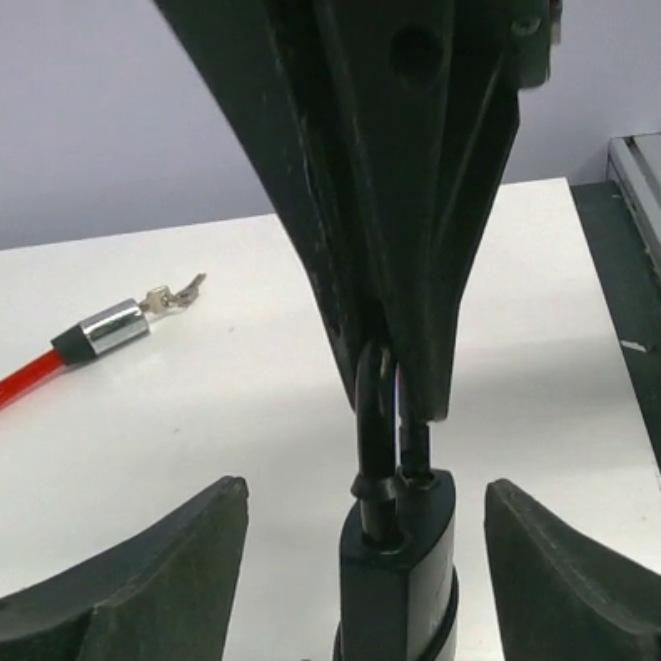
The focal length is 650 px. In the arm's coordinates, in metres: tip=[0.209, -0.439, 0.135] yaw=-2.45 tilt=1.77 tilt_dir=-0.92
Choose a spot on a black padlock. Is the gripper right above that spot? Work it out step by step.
Black padlock: at (393, 626)
Spot straight below the gripper: (363, 491)
Error right in the picture ≈ 0.004 m
Error up in the picture ≈ -0.023 m
Picture right, in the arm's axes = (cos(yaw), sin(yaw)) = (cos(-2.45), sin(-2.45)) = (-0.770, -0.638)
Picture up, in the arm's axes = (-sin(yaw), cos(yaw)) = (0.638, -0.770)
Move = error right × picture right + error up × picture up = 0.004 × (-0.770, -0.638) + (-0.023) × (0.638, -0.770) = (-0.018, 0.015) m
Target = tip + move = (0.209, -0.439) + (-0.018, 0.015) = (0.191, -0.424) m
Distance to move = √((-0.018)² + 0.015²) = 0.023 m
Lined up (within 0.02 m)? 0.023 ≥ 0.02, so no
